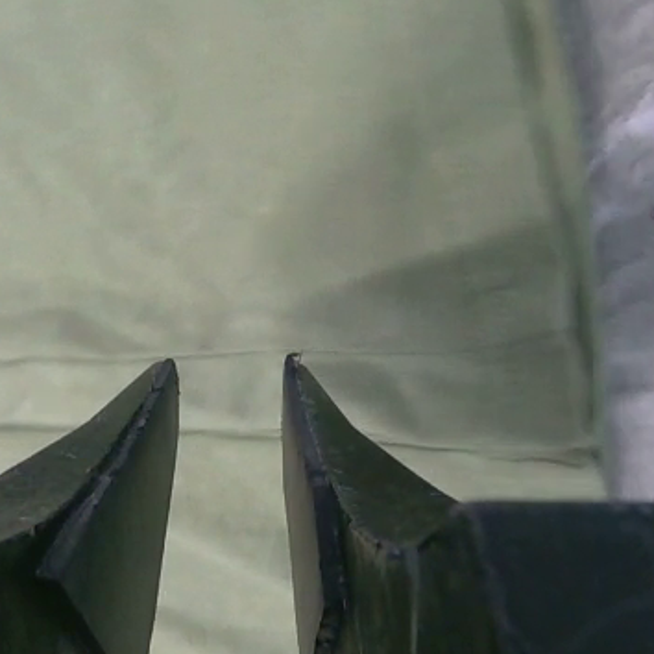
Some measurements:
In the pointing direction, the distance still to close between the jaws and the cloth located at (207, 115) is 6.8 cm.
